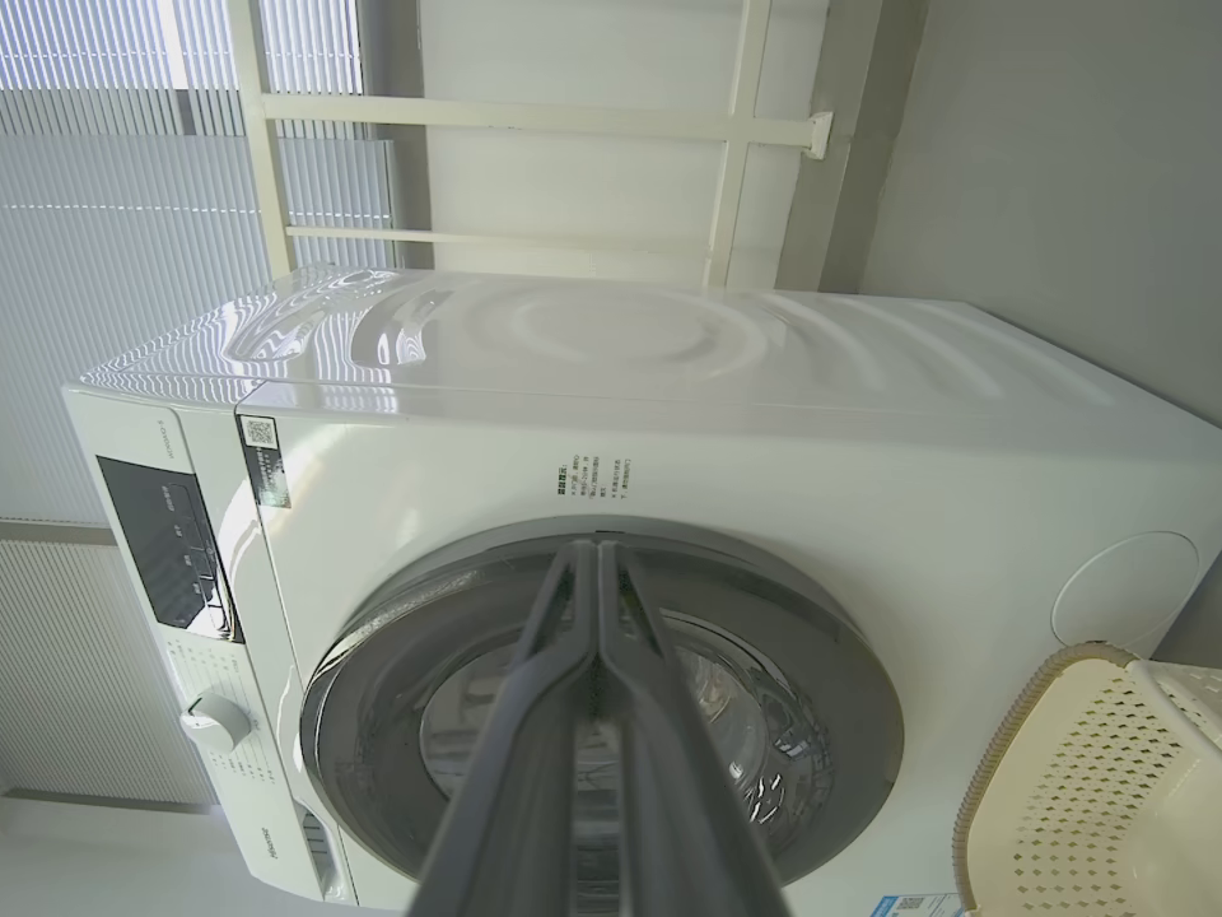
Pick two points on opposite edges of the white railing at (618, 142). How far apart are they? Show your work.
Physical size ~ 91.2 cm
Edges: (248, 142), (825, 142)
Size in the image = 825 - 248 = 577 px
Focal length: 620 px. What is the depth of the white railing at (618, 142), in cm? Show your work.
Depth = focal length * physical size / size in the image = 620 * 91.2 / 577 = 98.0 cm
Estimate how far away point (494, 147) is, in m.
1.082
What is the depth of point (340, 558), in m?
0.426
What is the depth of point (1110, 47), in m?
0.552
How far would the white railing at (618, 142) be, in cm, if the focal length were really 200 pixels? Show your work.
Depth = focal length * physical size / size in the image = 200 * 91.2 / 577 = 31.6 cm
